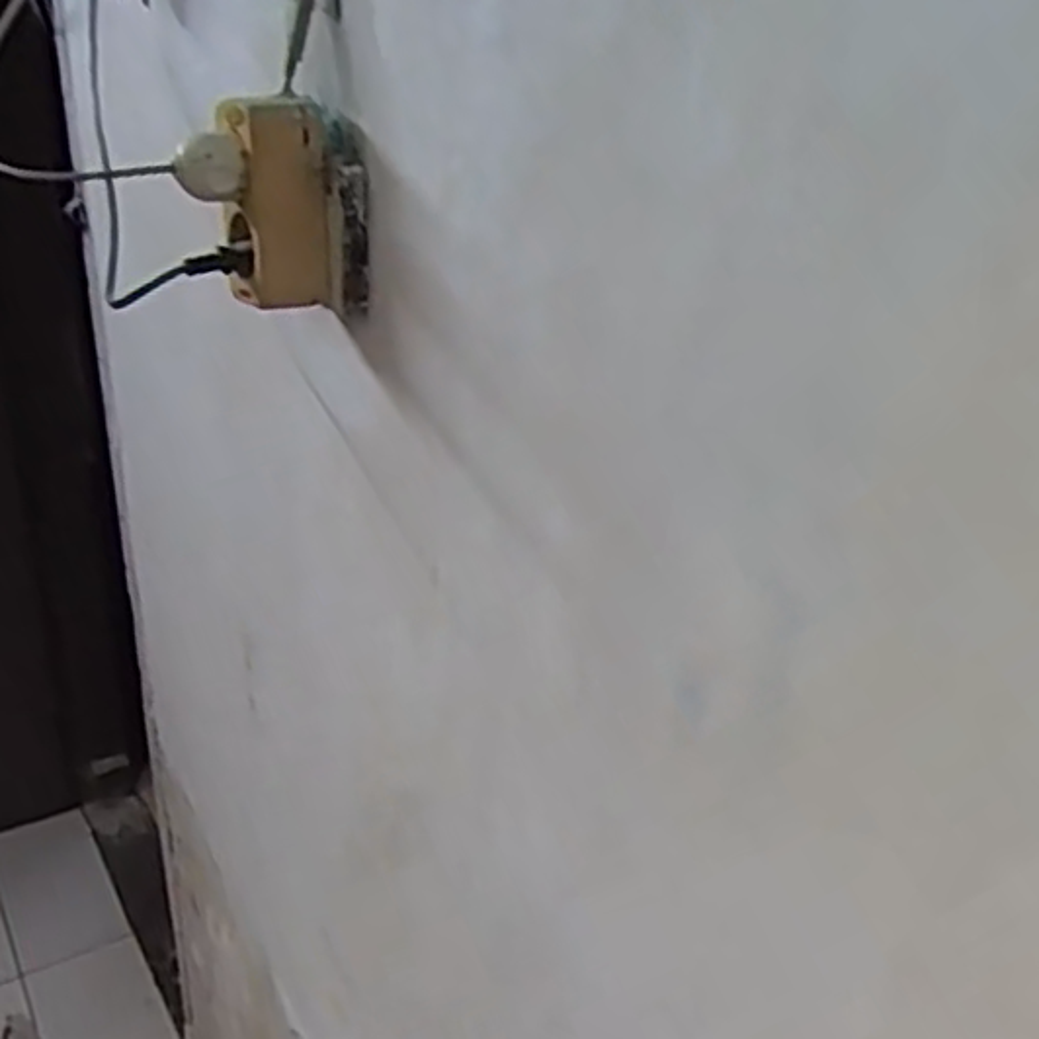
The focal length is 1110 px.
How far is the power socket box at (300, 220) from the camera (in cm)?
62.4
